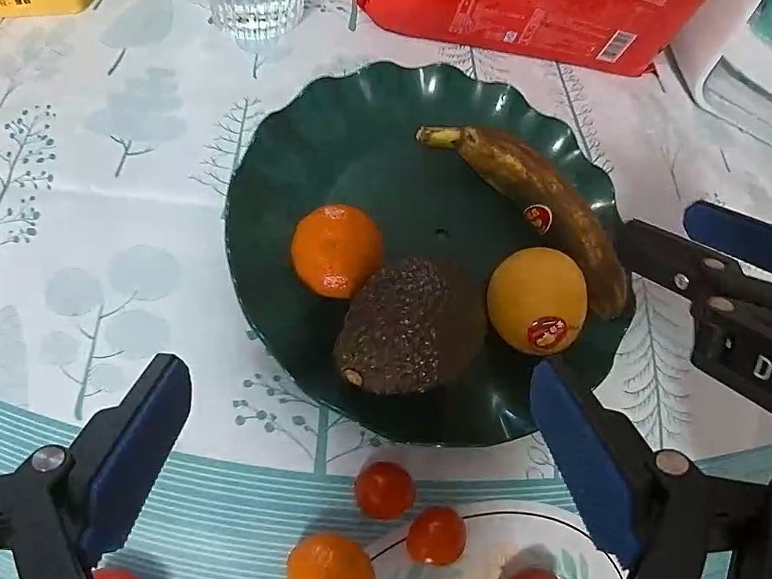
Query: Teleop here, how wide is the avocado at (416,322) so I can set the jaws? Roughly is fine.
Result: approximately 60 mm
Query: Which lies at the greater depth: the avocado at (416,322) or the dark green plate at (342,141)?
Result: the dark green plate
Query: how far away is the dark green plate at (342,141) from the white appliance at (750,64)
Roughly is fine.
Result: approximately 391 mm
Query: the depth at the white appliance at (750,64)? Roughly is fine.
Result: approximately 314 mm
